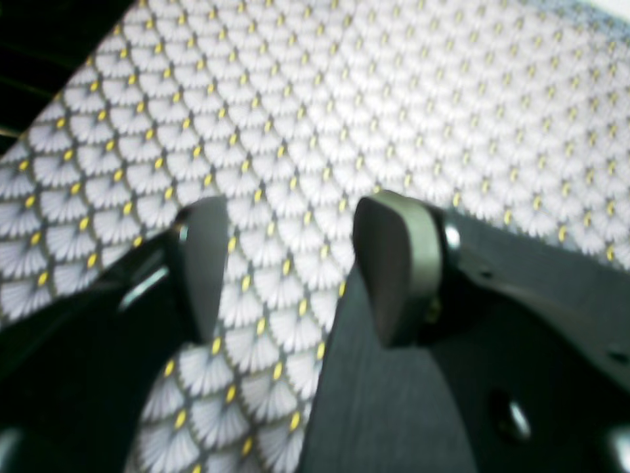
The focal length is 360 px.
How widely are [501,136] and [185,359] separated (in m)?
0.299

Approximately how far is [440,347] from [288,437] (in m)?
0.142

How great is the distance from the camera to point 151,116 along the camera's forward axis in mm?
271

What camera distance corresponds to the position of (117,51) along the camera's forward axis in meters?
0.293

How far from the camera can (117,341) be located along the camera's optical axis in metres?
0.071

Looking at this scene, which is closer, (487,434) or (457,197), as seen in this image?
(487,434)

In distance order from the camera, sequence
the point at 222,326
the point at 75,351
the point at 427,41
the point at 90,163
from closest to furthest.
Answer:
the point at 75,351
the point at 222,326
the point at 90,163
the point at 427,41

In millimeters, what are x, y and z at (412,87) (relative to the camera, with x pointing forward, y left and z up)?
(321, -86, 133)

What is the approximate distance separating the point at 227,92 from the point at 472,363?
279 mm

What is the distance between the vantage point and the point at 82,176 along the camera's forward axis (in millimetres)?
243

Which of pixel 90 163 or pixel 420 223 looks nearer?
pixel 420 223

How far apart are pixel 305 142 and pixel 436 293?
217mm

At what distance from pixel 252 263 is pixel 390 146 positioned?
0.483ft

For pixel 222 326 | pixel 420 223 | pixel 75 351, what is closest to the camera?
pixel 75 351

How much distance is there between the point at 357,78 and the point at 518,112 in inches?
5.72

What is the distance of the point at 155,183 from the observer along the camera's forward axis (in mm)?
249

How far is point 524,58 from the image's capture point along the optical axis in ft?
1.157

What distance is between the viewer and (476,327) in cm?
7.6

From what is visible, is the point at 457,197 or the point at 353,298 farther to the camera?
the point at 457,197

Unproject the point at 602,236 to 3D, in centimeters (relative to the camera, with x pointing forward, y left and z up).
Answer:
(27.4, -21.7, 0.0)

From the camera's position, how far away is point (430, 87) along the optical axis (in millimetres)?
323

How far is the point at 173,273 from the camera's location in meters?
0.085

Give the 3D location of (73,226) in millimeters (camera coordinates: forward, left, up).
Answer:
(228, 158, 7)
